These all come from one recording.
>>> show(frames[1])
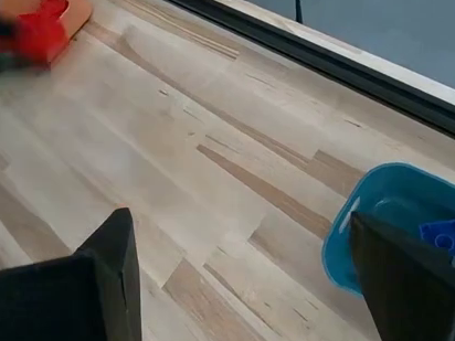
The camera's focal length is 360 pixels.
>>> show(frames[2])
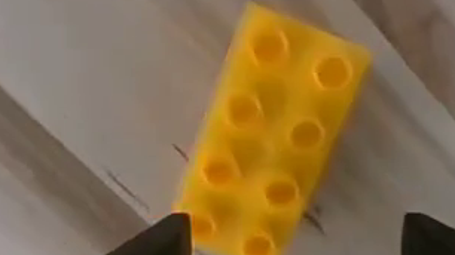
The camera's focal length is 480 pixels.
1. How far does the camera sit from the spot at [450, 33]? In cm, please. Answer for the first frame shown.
It's roughly 117.2 cm from the lens.
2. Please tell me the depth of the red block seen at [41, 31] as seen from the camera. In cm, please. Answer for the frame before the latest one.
Looks like 51.5 cm.
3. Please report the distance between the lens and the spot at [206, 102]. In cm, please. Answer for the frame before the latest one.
41.6 cm.
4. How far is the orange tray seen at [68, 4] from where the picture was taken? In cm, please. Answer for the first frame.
52.9 cm from the camera.
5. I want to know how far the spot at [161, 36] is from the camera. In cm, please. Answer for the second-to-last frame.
47.5 cm, roughly.
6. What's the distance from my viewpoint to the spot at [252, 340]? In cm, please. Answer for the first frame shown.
It's roughly 31.9 cm from the lens.
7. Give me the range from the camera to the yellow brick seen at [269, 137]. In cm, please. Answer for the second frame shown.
About 11.6 cm from the camera.
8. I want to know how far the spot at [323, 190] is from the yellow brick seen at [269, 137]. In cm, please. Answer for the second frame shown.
Roughly 3.5 cm in a straight line.
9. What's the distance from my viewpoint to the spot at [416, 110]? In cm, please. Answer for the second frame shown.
Its depth is about 13.4 cm.
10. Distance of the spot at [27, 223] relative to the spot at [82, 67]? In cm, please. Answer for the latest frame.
It comes to 5.2 cm.
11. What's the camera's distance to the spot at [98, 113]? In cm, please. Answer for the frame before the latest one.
It's roughly 47.5 cm from the lens.
